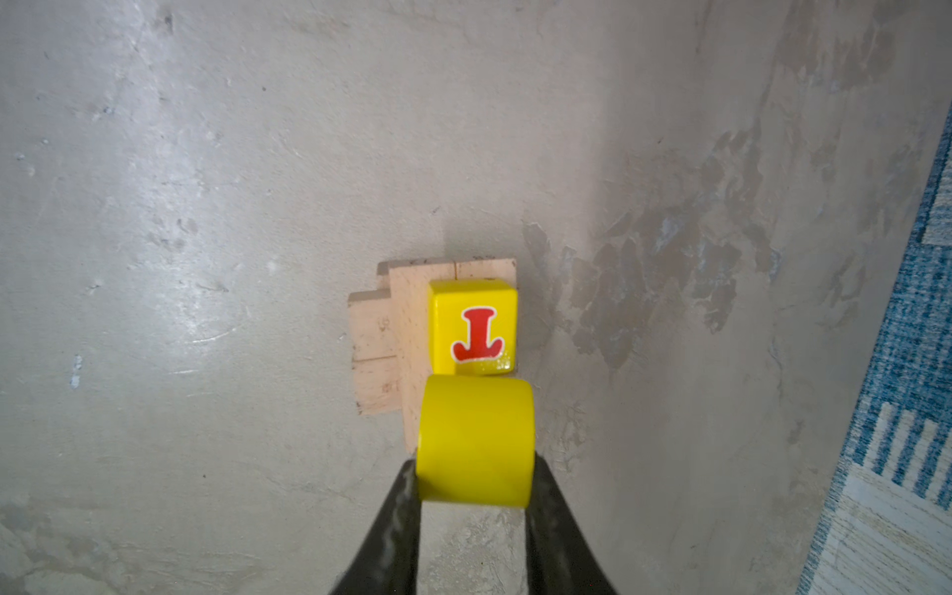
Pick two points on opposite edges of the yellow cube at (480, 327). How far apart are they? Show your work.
True size ≈ 3.0 cm
Endpoints: (429, 327), (515, 327)
Apparent size = 515 - 429 = 86 px
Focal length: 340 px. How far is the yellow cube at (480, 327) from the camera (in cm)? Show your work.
Distance from the camera = focal length * true size / apparent size = 340 * 3.0 / 86 = 11.9 cm
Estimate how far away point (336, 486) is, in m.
0.20
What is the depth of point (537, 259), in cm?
19.8
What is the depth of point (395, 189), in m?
0.17
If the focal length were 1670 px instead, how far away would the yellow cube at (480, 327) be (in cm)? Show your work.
Distance from the camera = focal length * true size / apparent size = 1670 * 3.0 / 86 = 58.3 cm
